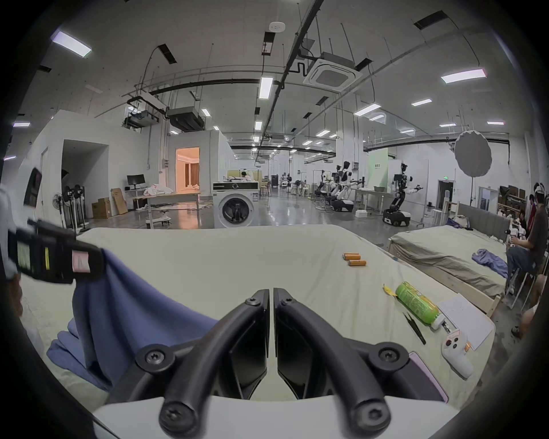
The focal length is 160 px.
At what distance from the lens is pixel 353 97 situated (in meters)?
5.576

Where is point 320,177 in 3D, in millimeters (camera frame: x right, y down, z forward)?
(2377, -2167, 7984)

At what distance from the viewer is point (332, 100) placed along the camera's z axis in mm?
6364

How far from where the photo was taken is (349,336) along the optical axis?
0.848 ft

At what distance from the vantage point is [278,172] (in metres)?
8.006

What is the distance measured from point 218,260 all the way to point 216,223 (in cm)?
155.7

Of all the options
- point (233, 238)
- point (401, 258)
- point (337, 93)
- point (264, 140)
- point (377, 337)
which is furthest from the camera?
point (264, 140)

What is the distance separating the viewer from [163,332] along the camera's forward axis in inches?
9.31

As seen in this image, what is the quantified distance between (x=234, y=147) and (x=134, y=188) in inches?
211.59

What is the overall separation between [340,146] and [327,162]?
1531 mm

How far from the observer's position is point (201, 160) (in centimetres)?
614.7

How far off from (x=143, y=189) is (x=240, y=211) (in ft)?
17.020

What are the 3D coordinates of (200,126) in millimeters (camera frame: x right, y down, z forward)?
(-3060, -3854, 5516)

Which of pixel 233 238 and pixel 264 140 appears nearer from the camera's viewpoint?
pixel 233 238

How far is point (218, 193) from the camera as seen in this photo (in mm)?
1946

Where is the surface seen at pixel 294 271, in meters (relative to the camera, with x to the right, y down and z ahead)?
(0.067, 0.175, 0.530)

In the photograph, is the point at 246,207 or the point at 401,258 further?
the point at 246,207

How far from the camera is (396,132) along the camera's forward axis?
696.1cm

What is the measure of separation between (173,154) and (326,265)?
7632 millimetres

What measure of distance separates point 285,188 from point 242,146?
307.4 cm

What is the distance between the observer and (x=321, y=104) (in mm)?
6970

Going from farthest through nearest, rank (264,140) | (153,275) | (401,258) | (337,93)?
1. (264,140)
2. (337,93)
3. (401,258)
4. (153,275)

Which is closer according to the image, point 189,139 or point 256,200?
point 256,200
